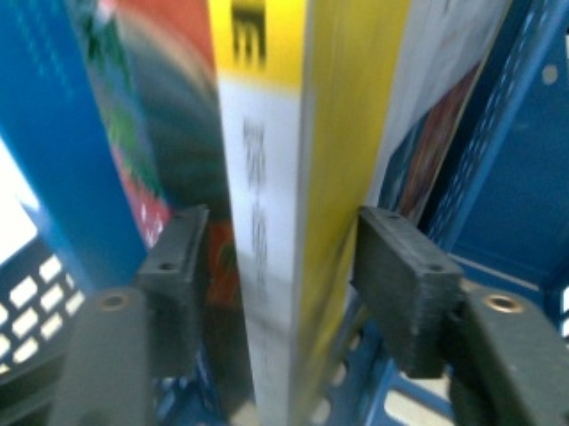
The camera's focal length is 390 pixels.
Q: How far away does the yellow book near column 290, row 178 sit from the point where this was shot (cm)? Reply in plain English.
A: The yellow book near column 290, row 178 has a depth from the camera of 6.9 centimeters.
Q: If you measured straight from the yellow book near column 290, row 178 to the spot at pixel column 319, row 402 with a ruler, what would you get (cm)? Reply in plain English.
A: The estimated distance from the spot at pixel column 319, row 402 to the yellow book near column 290, row 178 is 17.6 centimeters.
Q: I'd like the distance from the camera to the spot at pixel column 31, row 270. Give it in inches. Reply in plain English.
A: The spot at pixel column 31, row 270 has a depth from the camera of 7.0 inches.
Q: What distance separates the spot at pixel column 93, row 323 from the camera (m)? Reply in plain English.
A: The camera sees the spot at pixel column 93, row 323 at a depth of 0.058 meters.
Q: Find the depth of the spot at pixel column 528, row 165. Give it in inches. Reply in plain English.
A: From where the picture was taken, the spot at pixel column 528, row 165 is about 9.2 inches away.
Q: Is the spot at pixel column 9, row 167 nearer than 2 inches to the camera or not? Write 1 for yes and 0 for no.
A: 0
